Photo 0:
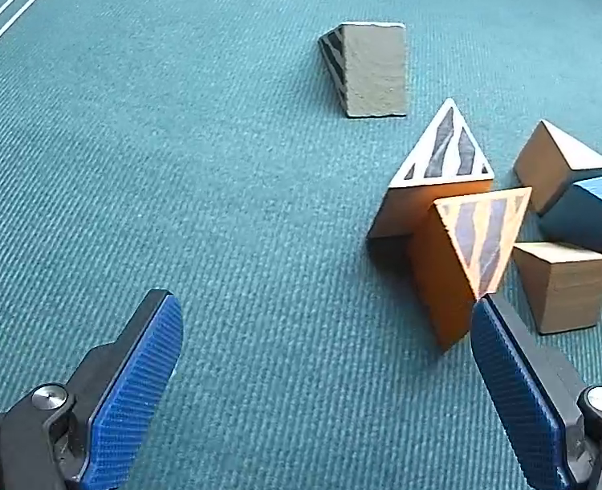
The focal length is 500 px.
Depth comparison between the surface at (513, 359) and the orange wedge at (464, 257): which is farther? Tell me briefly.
The farther one is the orange wedge at (464, 257).
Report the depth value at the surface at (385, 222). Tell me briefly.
It's roughly 16.7 cm from the lens.
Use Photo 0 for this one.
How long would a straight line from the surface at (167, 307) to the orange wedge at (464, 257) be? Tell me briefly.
Around 8.4 cm, point to point.
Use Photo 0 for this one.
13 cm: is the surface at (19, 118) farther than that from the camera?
Yes.
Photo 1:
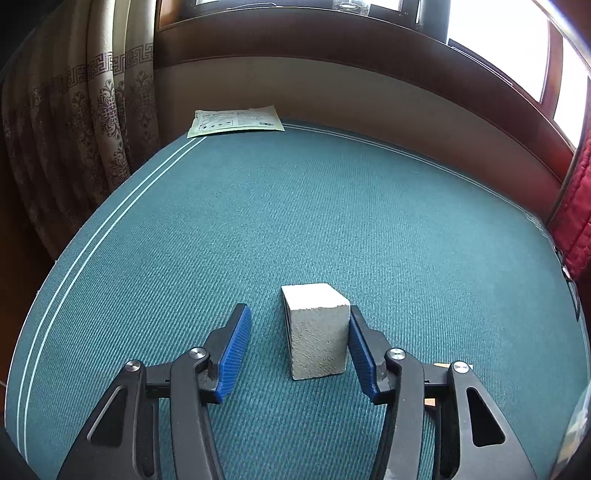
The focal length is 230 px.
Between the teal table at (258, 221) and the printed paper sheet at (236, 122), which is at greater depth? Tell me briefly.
The printed paper sheet, it's more distant.
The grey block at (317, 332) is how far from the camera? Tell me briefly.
Its depth is about 10.5 cm.
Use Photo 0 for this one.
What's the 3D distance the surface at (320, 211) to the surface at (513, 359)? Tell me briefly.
That's roughly 10.4 cm.
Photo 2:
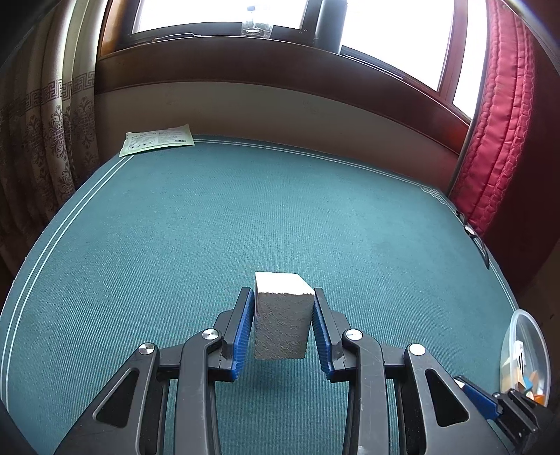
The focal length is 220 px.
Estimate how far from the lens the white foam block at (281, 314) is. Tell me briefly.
10.4 cm from the camera.
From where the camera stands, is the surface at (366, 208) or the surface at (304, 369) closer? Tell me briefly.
The closer one is the surface at (304, 369).
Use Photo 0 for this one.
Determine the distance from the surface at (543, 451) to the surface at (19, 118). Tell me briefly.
I get 21.4 cm.
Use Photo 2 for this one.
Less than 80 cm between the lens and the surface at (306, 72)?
Yes.
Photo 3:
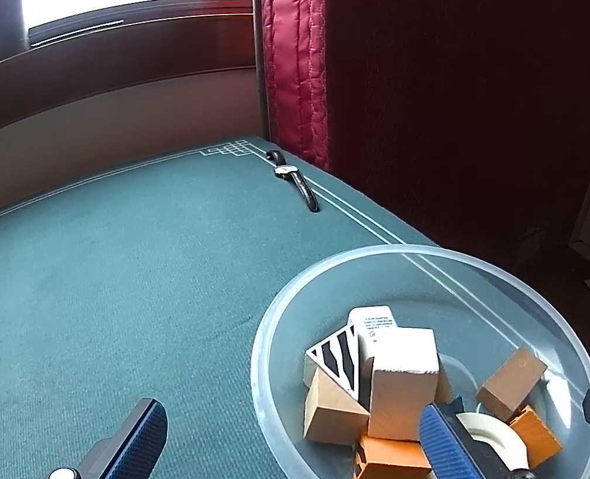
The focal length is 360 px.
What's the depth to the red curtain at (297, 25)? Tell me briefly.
The depth is 45.1 cm.
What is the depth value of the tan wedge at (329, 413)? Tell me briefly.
16.4 cm or so.
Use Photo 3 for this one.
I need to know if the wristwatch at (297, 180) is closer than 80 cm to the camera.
Yes.
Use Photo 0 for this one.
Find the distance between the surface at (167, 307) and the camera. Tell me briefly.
Approximately 11.0 cm.
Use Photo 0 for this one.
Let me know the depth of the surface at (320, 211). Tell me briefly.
Around 18.1 cm.
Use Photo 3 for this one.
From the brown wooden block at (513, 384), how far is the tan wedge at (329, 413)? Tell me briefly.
I get 12.7 cm.
